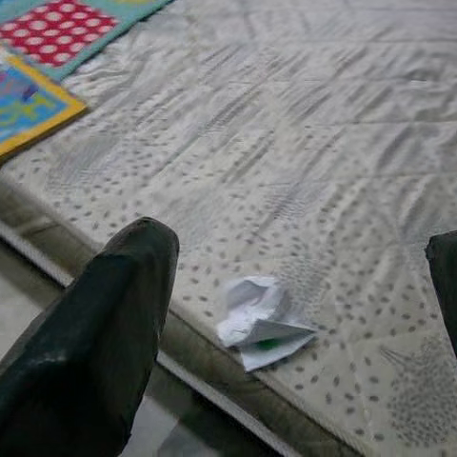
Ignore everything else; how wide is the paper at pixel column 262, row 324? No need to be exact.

approximately 8 cm

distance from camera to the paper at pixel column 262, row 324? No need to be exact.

approximately 36 cm

